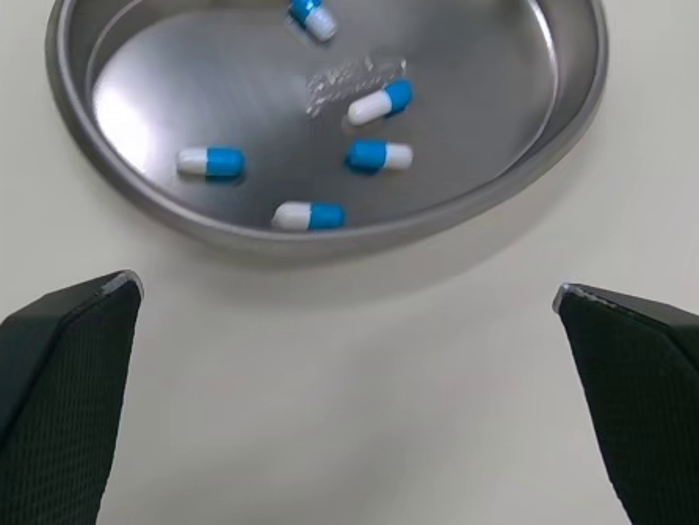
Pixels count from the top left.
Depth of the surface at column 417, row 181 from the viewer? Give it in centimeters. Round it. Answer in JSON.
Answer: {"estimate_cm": 19}
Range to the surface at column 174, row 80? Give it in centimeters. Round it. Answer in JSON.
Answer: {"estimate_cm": 18}
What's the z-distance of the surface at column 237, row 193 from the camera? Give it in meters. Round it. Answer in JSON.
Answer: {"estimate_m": 0.17}
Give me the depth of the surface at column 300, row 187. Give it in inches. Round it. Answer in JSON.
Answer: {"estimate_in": 7}
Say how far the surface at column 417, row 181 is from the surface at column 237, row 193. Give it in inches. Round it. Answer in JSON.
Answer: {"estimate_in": 2}
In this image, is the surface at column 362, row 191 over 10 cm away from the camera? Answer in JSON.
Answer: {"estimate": true}
